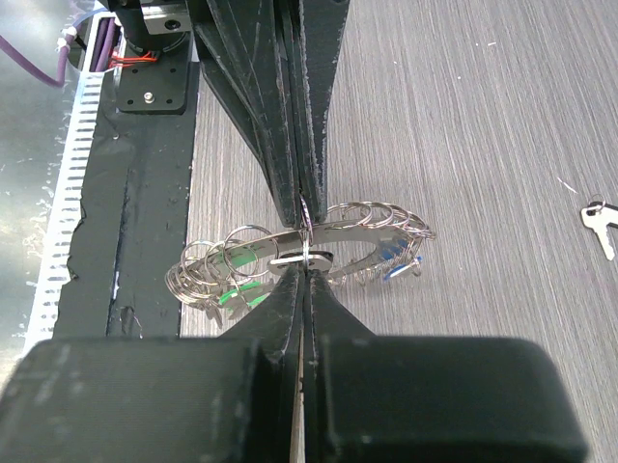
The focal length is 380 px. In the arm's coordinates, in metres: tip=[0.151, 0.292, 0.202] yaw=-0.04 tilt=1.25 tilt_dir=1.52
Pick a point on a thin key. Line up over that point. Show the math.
Thin key: at (597, 217)
Where the gripper would land: (298, 331)
Offset right in the picture ≈ 0.284 m
Offset up in the picture ≈ 0.108 m
Picture right, in the arm's axes = (cos(yaw), sin(yaw)) = (cos(-0.04), sin(-0.04)) = (0.999, -0.040)
Picture up, in the arm's axes = (-sin(yaw), cos(yaw)) = (0.040, 0.999)
Move = offset right × picture right + offset up × picture up = 0.284 × (0.999, -0.040) + 0.108 × (0.040, 0.999) = (0.288, 0.097) m
Target = tip + move = (0.151, 0.292) + (0.288, 0.097) = (0.439, 0.389) m
Length of the move = √(0.288² + 0.097²) = 0.304 m
Lined up to begin with (within 0.02 m)? 0.304 ≥ 0.02, so no
